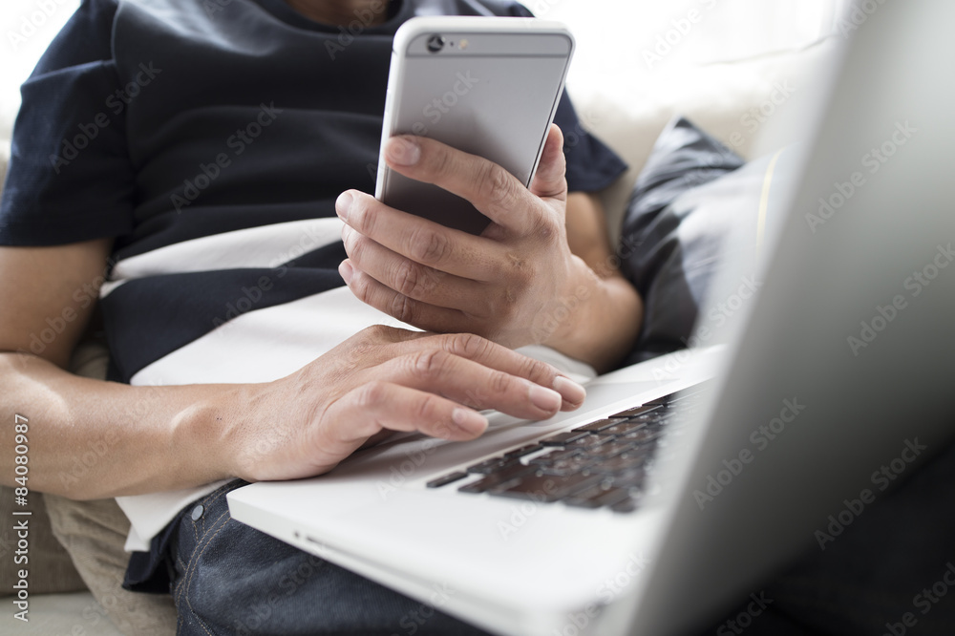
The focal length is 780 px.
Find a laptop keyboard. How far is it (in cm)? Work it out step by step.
Position in the image: (583, 459)
Opposite edges: (429, 486), (696, 408)
Apparent span = √((696 − 429)² + (486 − 408)²) = 278 px
Physical span ≈ 9.1 cm
Depth = focal length × physical span ÷ apparent span = 780 × 9.1 ÷ 278 = 25.5 cm
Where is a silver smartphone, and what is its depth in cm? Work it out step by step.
Position in the image: (472, 101)
Opposite edges: (397, 208), (529, 19)
Apparent span = √((529 − 397)² + (208 − 19)²) = 231 px
Physical span ≈ 8.7 cm
Depth = focal length × physical span ÷ apparent span = 780 × 8.7 ÷ 231 = 29.4 cm
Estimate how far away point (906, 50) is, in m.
0.164
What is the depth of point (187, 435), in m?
0.347
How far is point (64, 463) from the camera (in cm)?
37.8
